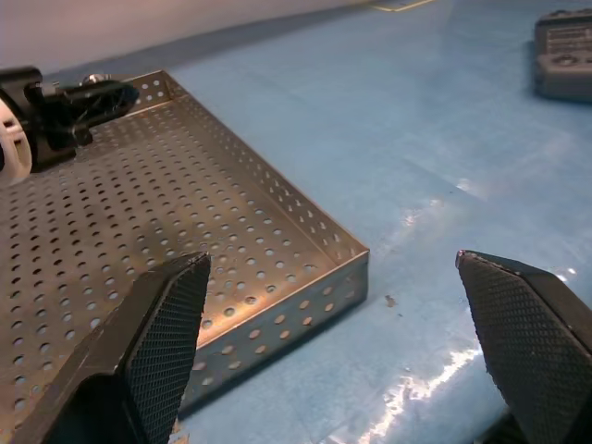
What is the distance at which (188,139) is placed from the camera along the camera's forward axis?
40.5cm

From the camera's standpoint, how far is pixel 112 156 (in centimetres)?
39.9

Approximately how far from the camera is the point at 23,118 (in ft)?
0.668

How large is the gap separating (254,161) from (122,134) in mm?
226

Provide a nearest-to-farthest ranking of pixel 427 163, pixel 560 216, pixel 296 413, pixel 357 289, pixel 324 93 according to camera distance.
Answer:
1. pixel 296 413
2. pixel 357 289
3. pixel 560 216
4. pixel 427 163
5. pixel 324 93

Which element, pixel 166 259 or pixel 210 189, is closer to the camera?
pixel 166 259

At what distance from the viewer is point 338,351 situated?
0.206m

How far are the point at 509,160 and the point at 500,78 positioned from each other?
0.586 feet

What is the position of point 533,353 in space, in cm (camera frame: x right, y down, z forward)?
(4.7, 2.6, 7.1)

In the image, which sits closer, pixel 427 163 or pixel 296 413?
pixel 296 413

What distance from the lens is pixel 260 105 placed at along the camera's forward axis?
1.503ft

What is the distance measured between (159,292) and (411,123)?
360 mm

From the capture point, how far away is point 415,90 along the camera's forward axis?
436mm

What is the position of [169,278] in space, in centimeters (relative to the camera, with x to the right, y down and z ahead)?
(-2.7, 1.2, 7.9)

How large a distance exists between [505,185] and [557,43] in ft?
0.832

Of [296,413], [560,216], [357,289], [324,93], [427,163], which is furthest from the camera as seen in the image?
[324,93]

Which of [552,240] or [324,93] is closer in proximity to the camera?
[552,240]

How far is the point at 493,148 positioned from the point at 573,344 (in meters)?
0.315

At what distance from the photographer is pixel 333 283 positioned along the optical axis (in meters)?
0.201

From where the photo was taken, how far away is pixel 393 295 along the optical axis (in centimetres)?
22.9

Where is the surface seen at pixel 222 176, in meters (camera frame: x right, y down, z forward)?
(-0.066, -0.044, 0.345)

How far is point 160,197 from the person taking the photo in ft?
1.107

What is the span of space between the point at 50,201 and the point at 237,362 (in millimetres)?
270
